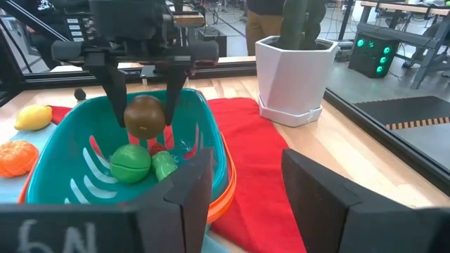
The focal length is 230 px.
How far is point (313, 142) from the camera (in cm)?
39.2
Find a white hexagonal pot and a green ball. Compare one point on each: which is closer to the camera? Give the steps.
White hexagonal pot: pixel (294, 71), depth ≈ 37.4 cm
Green ball: pixel (130, 164), depth ≈ 28.3 cm
Compare the depths: 28.3 < 37.4
Closer: green ball
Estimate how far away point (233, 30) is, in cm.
409.5
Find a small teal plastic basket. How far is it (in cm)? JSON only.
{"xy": [72, 179], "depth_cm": 24.2}
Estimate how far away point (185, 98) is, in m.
0.338
